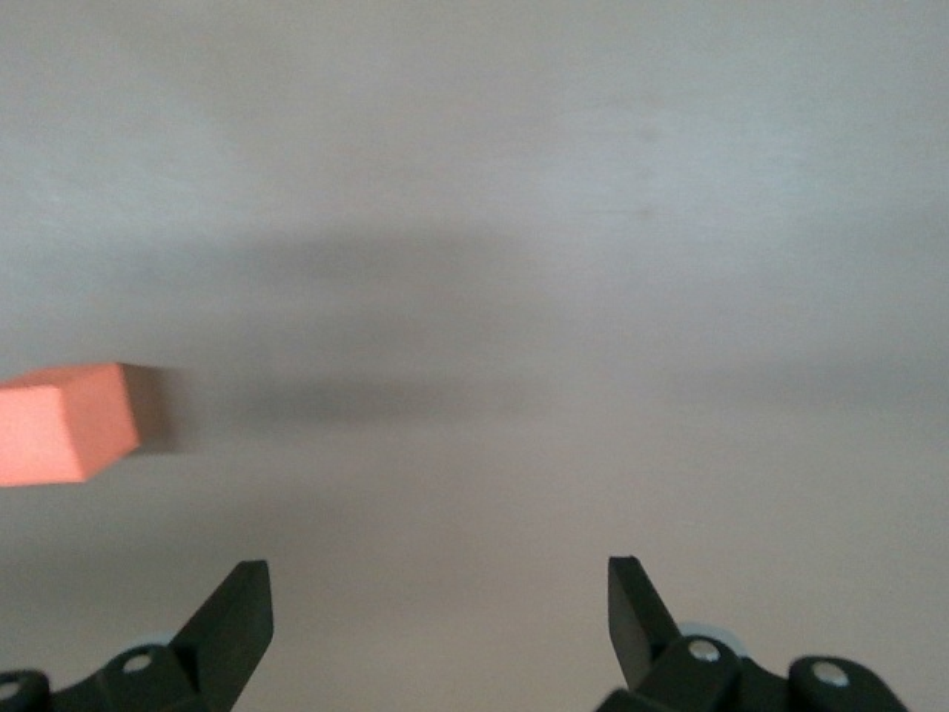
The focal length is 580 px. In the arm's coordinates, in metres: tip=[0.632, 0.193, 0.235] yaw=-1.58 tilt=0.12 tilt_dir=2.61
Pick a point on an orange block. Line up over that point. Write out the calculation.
Orange block: pixel (67, 419)
Going straight down, the gripper lands at: (479, 371)
Offset right in the picture ≈ -0.233 m
Offset up in the picture ≈ -0.008 m
Picture right, in the arm's axes = (cos(yaw), sin(yaw)) = (cos(-1.58), sin(-1.58)) = (-0.009, -1.000)
Picture up, in the arm's axes = (-sin(yaw), cos(yaw)) = (1.000, -0.009)
Move = offset right · picture right + offset up · picture up = -0.233 · (-0.009, -1.000) + (-0.008) · (1.000, -0.009) = (-0.006, 0.233) m
New position = tip + move = (0.632, 0.193) + (-0.006, 0.233) = (0.626, 0.426) m
Length of the move = √((-0.006)² + 0.233²) = 0.233 m
Lined up to begin with (within 0.02 m)? 0.233 ≥ 0.02, so no
